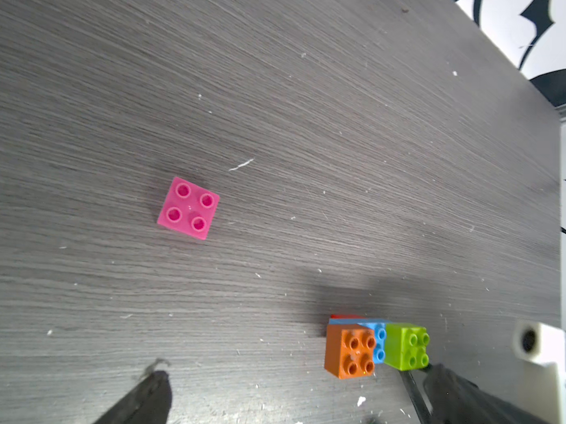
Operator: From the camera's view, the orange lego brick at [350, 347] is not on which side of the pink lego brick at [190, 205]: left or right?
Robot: left
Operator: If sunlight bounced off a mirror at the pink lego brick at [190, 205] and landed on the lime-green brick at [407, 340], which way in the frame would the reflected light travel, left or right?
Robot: right
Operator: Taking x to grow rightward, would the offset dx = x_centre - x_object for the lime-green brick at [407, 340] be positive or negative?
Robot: negative
